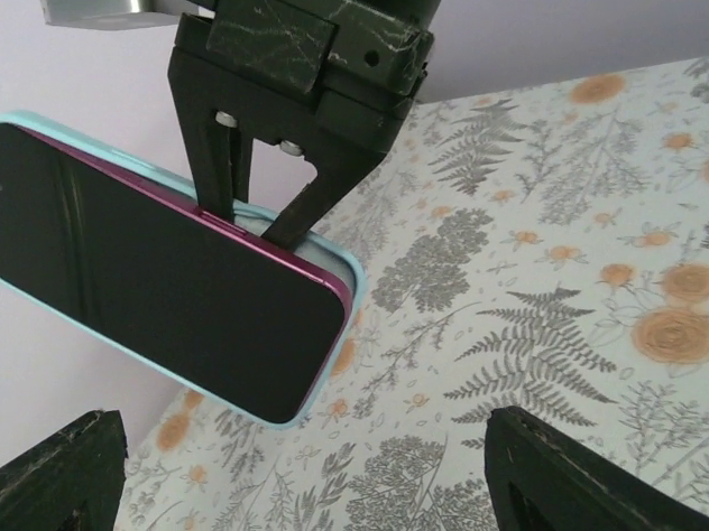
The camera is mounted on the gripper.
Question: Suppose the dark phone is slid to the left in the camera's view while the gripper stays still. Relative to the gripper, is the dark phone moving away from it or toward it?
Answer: away from it

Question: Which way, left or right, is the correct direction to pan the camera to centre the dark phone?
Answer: left

